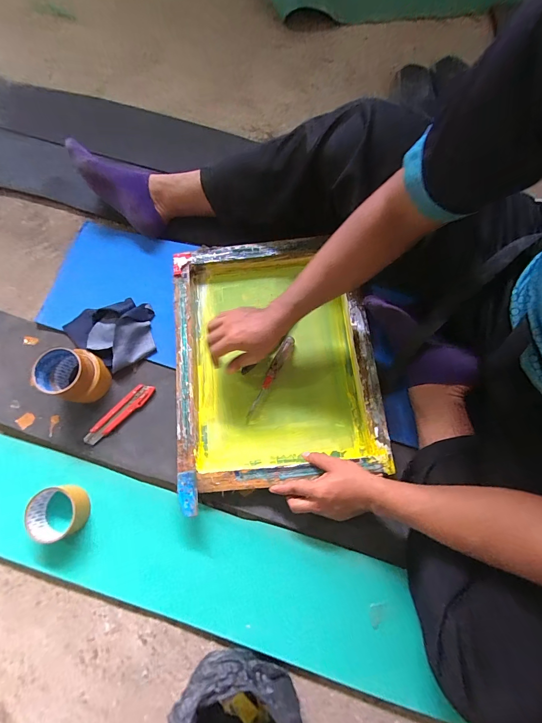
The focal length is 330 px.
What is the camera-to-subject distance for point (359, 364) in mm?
593

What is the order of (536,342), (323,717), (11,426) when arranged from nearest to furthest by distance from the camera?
(536,342) → (323,717) → (11,426)

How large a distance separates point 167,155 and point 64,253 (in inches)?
12.70

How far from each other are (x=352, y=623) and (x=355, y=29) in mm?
1256

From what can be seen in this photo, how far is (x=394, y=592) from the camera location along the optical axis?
0.511 meters

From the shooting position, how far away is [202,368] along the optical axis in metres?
0.631

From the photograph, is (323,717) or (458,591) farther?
(323,717)

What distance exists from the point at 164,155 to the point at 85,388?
1.820 ft

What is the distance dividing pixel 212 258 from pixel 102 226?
0.873 feet

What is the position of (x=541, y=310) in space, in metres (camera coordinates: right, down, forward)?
(0.320, -0.060, 0.396)

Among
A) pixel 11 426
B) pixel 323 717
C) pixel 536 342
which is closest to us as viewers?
pixel 536 342

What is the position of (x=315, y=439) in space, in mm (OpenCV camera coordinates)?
(79, 139, 590)

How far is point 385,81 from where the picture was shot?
83.2cm

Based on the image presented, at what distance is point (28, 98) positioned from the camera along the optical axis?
77.7 centimetres

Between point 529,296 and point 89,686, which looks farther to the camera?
point 89,686

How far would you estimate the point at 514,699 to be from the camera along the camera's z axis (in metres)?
0.353

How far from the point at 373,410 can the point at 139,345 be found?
44.5 cm

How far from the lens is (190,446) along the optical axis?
56.8 cm

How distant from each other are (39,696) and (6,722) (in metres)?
0.060

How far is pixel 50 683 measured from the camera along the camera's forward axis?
512mm

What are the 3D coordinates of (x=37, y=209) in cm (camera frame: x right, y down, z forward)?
(-53.2, -34.4, 75.1)

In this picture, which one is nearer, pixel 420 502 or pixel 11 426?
pixel 420 502

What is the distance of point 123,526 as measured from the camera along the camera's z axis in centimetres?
56.6
